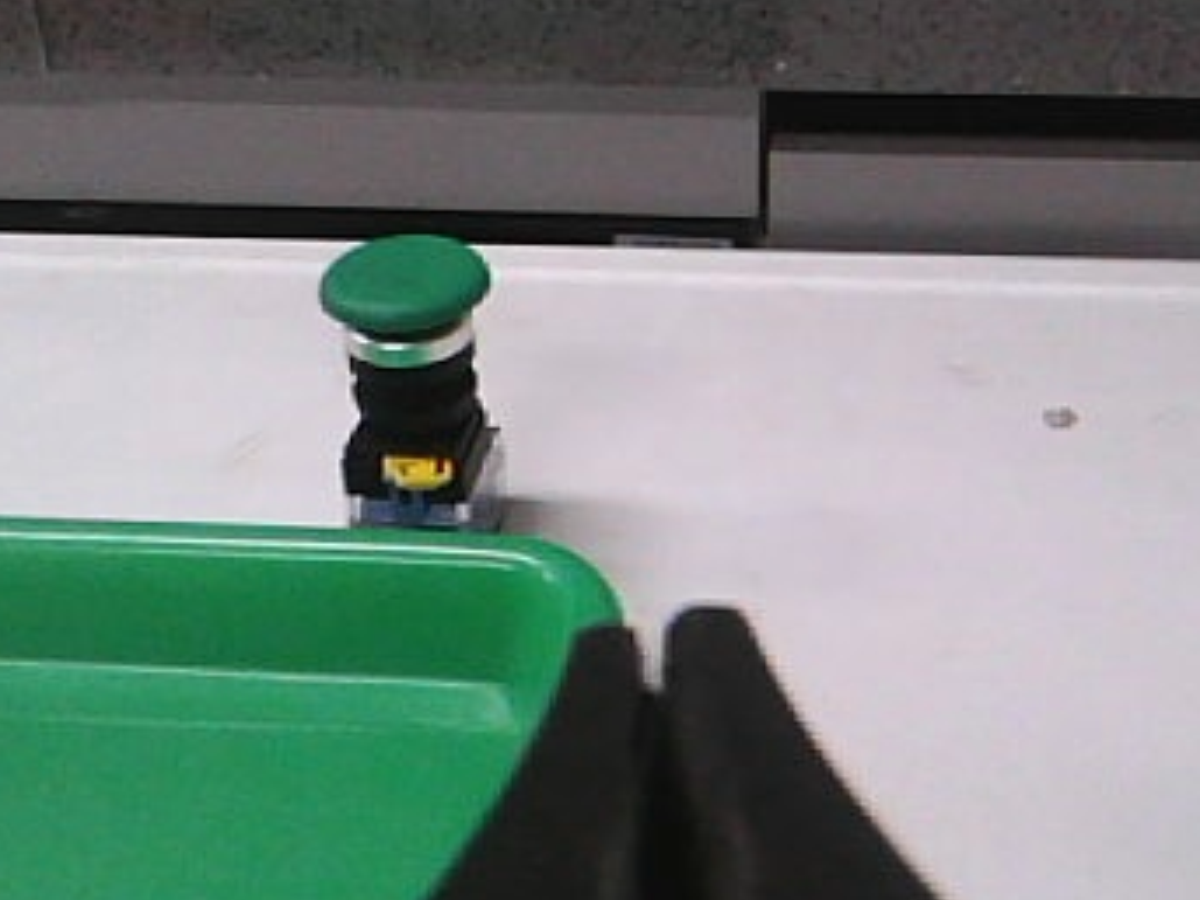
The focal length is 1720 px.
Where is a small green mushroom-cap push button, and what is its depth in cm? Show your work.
Position in the image: (400, 285)
Endpoints: (323, 287), (488, 287)
Span in pixels = 488 - 323 = 165 px
Physical span ~ 3.6 cm
Depth = focal length * physical span / span in pixels = 1720 * 3.6 / 165 = 37.5 cm
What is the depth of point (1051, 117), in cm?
53.6
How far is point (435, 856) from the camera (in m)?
0.335
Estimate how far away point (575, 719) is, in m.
0.097
